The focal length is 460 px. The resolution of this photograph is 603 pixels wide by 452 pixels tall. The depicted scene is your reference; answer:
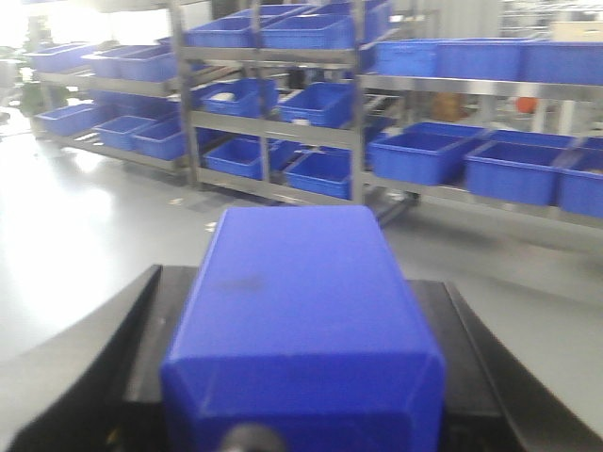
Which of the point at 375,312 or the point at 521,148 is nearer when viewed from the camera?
the point at 375,312

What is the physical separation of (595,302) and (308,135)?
5.000 feet

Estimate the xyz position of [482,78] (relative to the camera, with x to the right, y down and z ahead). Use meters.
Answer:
(0.824, -0.541, 2.000)

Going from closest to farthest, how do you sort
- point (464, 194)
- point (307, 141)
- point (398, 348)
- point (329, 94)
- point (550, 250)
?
point (398, 348), point (464, 194), point (550, 250), point (307, 141), point (329, 94)

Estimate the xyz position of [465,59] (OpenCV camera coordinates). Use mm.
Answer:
(755, -624, 2006)

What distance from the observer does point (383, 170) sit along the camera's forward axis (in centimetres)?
227.6

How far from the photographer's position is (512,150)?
2.27 metres

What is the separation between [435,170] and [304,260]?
6.926ft

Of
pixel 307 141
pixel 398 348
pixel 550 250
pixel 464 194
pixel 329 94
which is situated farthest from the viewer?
pixel 329 94

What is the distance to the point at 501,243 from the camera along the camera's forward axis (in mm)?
2330

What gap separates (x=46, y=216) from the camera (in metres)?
2.99

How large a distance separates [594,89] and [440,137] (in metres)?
0.82

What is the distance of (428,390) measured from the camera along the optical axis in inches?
2.74

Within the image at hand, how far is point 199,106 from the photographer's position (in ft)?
10.28

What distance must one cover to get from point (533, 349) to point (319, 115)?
1474mm

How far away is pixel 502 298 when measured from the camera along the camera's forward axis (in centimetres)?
190.5

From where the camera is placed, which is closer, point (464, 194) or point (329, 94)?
point (464, 194)

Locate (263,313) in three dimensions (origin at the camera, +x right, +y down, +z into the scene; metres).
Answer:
(-0.005, 0.019, 0.081)

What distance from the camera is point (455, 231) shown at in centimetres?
247.7

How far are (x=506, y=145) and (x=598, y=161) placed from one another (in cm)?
38.6

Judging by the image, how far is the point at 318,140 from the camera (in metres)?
2.53

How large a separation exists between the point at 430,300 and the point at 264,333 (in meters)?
0.04

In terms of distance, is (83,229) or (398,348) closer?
(398,348)
